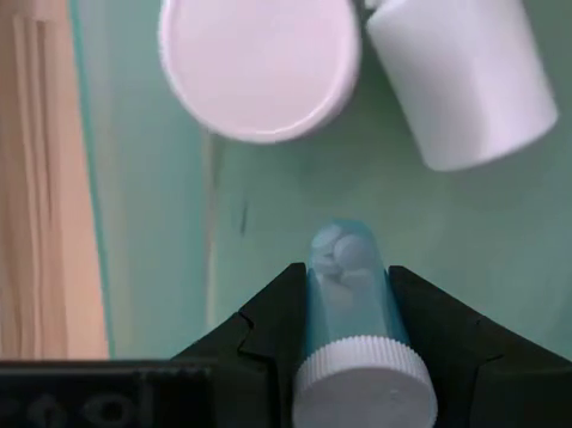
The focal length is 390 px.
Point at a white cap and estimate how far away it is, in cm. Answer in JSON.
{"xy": [363, 380], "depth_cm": 6.5}
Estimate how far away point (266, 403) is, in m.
0.06
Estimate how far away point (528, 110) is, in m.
0.10
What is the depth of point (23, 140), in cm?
14.6
